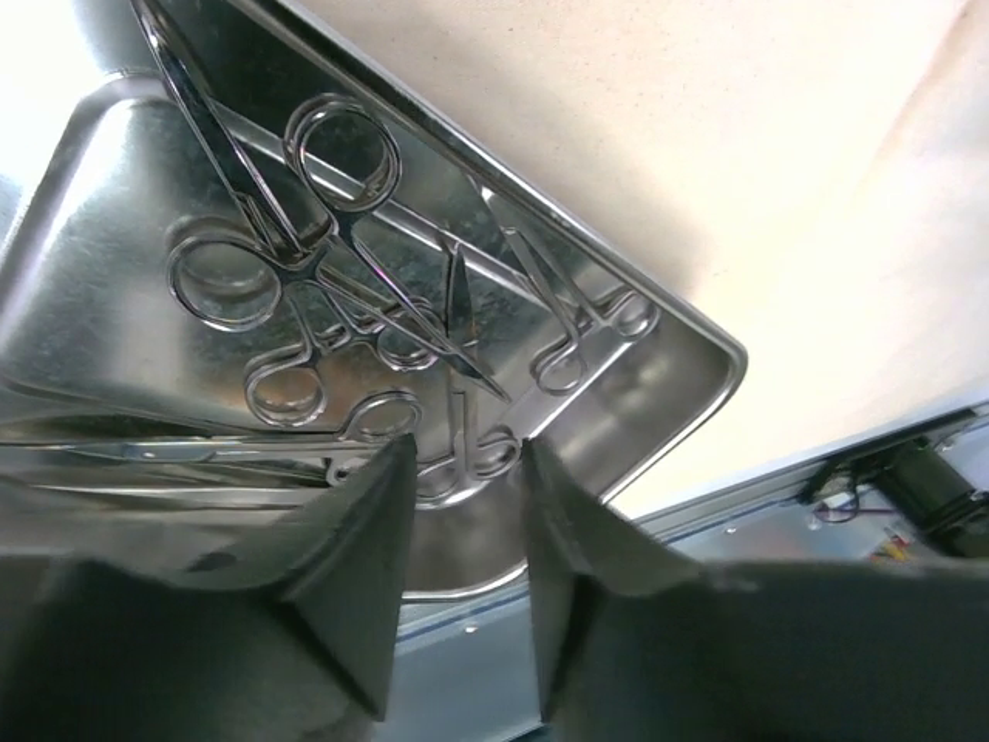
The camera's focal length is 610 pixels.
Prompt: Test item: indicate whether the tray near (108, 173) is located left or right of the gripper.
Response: left

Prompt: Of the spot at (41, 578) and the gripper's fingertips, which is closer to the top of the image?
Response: the gripper's fingertips

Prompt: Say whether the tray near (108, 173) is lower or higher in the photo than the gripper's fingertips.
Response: higher

